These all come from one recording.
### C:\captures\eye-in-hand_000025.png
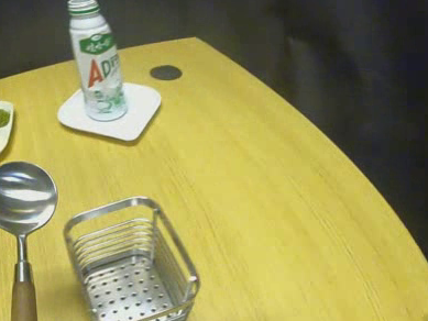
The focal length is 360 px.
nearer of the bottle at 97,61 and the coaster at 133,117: the bottle
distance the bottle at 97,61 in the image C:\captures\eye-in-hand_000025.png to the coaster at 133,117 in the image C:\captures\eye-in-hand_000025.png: 11 centimeters
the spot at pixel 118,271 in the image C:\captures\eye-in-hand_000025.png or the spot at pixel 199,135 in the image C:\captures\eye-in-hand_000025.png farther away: the spot at pixel 199,135 in the image C:\captures\eye-in-hand_000025.png
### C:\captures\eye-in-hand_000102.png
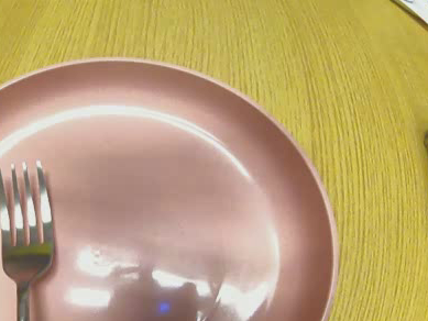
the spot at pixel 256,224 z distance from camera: 17 centimeters
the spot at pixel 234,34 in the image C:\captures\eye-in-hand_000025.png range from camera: 79 centimeters
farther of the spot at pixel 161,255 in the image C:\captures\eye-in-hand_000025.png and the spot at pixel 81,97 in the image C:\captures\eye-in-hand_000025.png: the spot at pixel 81,97 in the image C:\captures\eye-in-hand_000025.png
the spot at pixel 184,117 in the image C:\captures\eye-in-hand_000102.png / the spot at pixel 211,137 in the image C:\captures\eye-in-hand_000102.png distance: 2 centimeters
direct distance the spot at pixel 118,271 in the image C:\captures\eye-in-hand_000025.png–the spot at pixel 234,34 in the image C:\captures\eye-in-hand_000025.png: 68 centimeters
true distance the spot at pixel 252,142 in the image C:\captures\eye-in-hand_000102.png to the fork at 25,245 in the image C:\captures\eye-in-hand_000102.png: 12 centimeters
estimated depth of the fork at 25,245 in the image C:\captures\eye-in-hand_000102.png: 14 centimeters
